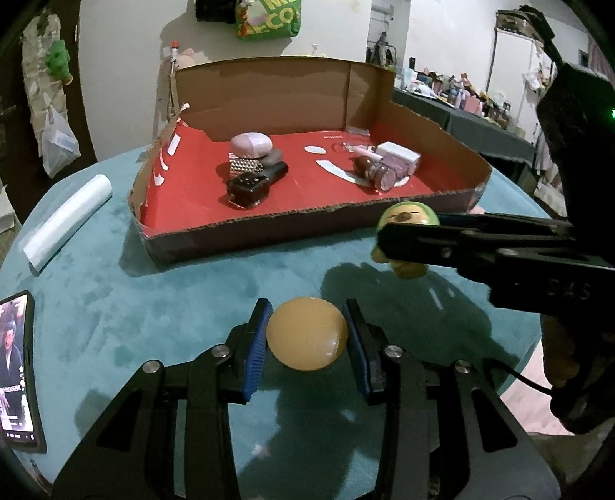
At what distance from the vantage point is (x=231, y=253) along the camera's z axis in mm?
180

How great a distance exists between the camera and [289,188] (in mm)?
245

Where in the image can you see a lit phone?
(17,371)

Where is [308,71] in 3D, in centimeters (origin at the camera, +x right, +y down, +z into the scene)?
(0.4, -27.7, 30.3)

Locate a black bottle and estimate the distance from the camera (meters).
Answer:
(248,189), 0.208 meters

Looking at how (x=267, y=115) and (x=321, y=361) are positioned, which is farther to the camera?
(x=267, y=115)

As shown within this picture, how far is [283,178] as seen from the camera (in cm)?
26.0

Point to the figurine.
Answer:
[409,217]

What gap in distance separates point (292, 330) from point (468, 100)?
73.96 inches

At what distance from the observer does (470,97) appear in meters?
1.13

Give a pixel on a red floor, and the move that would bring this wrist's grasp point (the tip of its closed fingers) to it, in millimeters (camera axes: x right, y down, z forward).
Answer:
(331, 192), offset (28, -90, 115)

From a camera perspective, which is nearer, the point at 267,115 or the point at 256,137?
the point at 256,137

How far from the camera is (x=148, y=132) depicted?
106.0 cm

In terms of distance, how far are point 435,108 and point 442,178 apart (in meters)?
0.90

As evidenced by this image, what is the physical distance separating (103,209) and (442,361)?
38.0 centimetres

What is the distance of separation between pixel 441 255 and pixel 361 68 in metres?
0.38

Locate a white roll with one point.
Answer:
[67, 225]

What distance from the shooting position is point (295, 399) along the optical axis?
11.0 cm

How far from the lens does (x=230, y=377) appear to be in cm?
6.7

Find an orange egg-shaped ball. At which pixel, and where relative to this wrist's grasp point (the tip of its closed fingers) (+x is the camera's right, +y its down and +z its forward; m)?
[308,333], offset (0.001, 0.004, -0.031)

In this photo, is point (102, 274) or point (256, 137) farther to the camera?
point (256, 137)

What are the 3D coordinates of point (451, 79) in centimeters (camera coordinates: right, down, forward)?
(104.1, -118.3, 112.8)

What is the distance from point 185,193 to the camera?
207 millimetres
